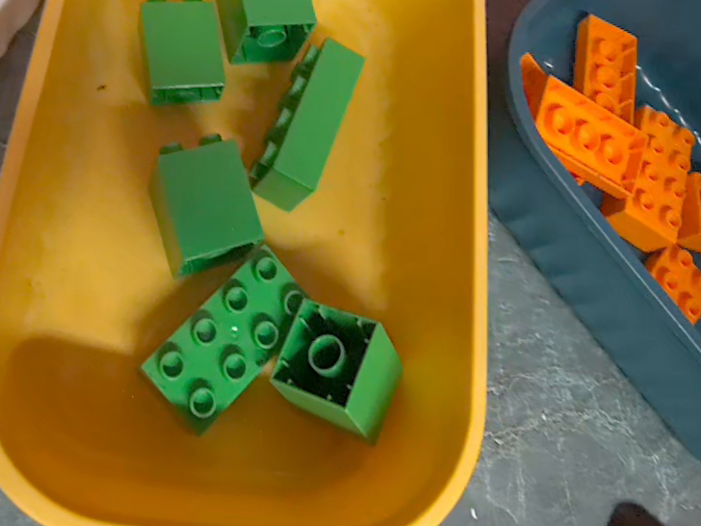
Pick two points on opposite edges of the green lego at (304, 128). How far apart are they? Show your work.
Actual span ~ 6.9 cm
Edges: (272, 203), (342, 44)
Span in the image = sqrt((342 - 272)**2 + (203 - 44)**2) = 174 px
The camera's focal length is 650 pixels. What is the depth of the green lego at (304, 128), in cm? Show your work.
Depth = focal length * actual span / span in the image = 650 * 6.9 / 174 = 25.8 cm
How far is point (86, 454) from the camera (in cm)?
22.9
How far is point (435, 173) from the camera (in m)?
0.269
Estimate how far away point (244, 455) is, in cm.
24.9
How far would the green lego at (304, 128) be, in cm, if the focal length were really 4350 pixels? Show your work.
Depth = focal length * actual span / span in the image = 4350 * 6.9 / 174 = 172.5 cm
